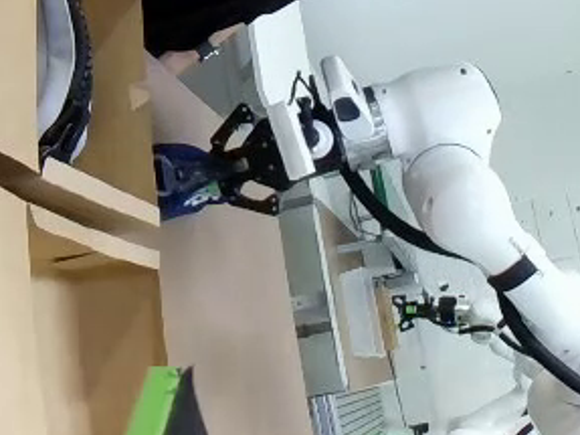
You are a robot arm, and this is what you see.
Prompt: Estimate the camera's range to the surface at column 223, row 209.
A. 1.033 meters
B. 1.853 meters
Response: A

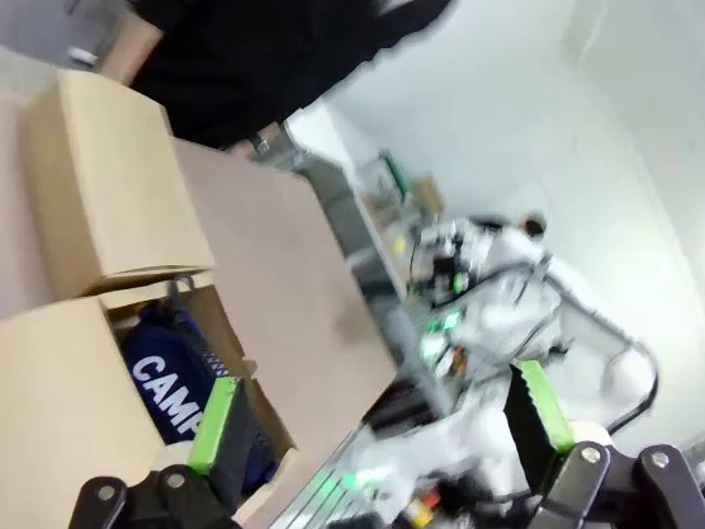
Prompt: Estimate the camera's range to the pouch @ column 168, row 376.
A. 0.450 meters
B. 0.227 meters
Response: A

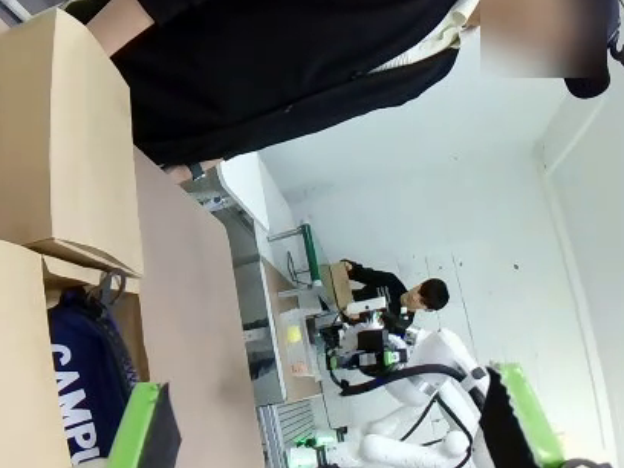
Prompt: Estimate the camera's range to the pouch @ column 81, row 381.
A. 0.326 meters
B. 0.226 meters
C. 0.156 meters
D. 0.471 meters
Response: D

